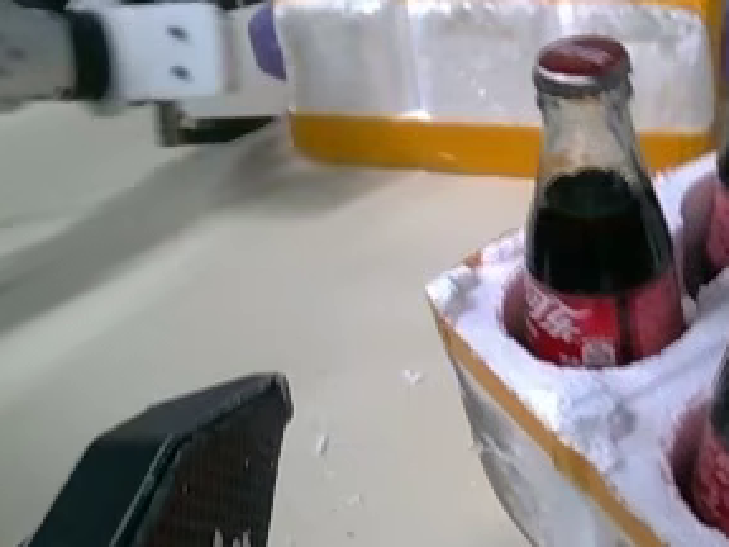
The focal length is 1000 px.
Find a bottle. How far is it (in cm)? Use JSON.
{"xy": [603, 279], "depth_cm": 30.3}
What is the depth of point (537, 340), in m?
0.323
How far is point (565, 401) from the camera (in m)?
0.292
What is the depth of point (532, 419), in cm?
29.8
